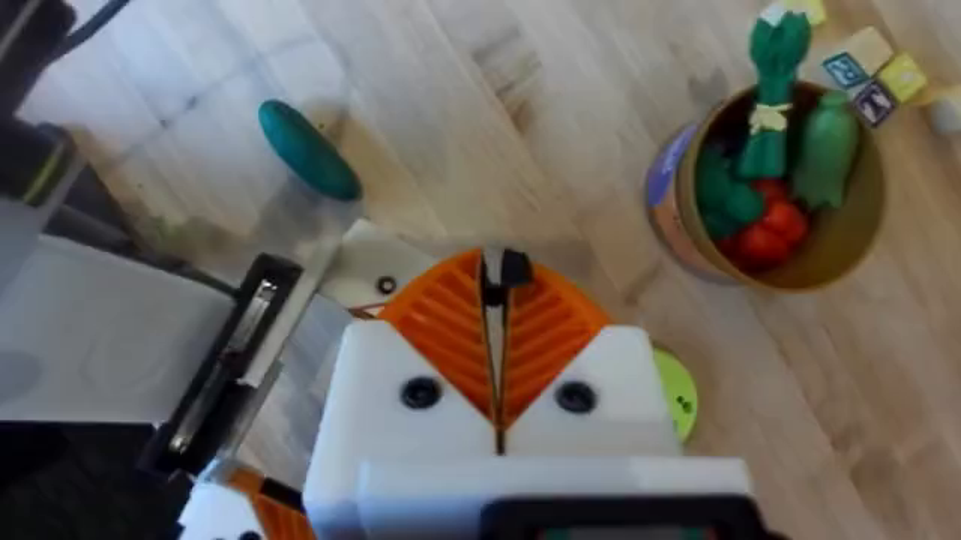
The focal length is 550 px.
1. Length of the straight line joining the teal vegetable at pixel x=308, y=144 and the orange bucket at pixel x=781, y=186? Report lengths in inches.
13.7 in
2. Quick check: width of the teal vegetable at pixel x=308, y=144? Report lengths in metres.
0.035 m
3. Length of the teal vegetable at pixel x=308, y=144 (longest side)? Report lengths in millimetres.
94 mm
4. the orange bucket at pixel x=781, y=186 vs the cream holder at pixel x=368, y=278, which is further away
the orange bucket
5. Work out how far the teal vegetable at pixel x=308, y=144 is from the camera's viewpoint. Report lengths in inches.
15.7 in
